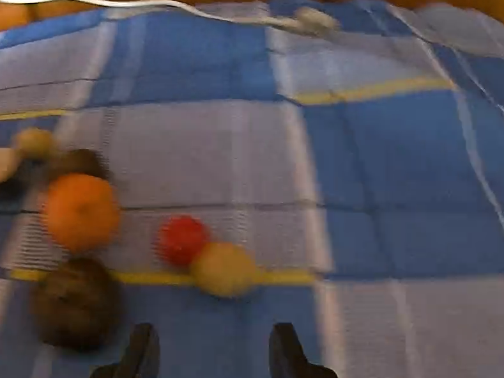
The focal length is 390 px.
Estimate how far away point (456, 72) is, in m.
0.312
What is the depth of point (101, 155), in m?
0.259
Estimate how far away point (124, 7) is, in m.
0.388
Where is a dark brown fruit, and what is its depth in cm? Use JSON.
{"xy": [78, 300], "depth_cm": 16.1}
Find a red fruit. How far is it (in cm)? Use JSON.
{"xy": [184, 236], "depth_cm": 18.7}
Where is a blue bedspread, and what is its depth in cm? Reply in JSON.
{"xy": [464, 233], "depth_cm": 20.1}
